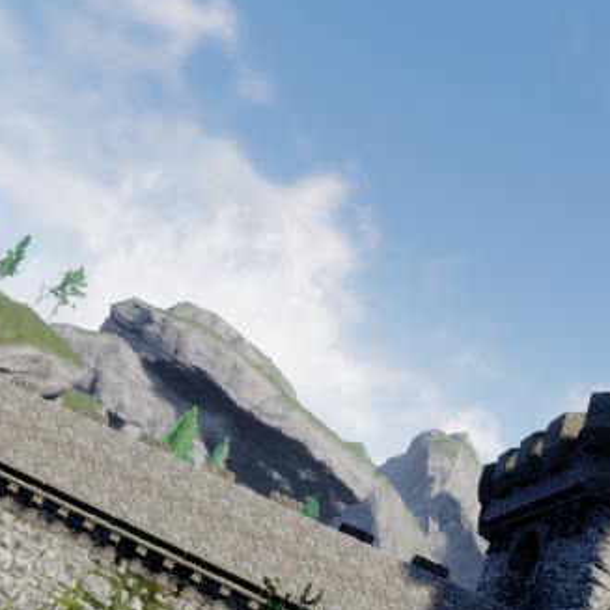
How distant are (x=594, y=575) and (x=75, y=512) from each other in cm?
1559

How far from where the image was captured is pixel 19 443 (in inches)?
770

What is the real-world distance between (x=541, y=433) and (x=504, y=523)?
13.0ft

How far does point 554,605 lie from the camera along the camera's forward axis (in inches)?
684

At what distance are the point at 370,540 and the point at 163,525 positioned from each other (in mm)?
8478

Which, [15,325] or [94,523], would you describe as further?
[15,325]

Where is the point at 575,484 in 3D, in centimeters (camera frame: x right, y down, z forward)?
(796, 545, 1826)

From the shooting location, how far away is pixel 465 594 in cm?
1817

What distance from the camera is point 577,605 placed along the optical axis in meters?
16.2

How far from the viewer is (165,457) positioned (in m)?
19.6

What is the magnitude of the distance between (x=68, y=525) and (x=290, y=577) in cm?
761

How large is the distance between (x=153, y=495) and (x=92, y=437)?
303 centimetres

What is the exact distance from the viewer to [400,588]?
18.1 meters

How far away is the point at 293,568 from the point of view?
18.2m

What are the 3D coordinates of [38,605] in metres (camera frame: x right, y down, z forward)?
(-8.59, 9.66, 17.66)

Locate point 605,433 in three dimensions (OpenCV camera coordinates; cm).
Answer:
(850, 380, 1775)

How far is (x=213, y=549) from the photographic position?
1833 cm

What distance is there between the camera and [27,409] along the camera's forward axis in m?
20.1

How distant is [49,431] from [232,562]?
7779mm
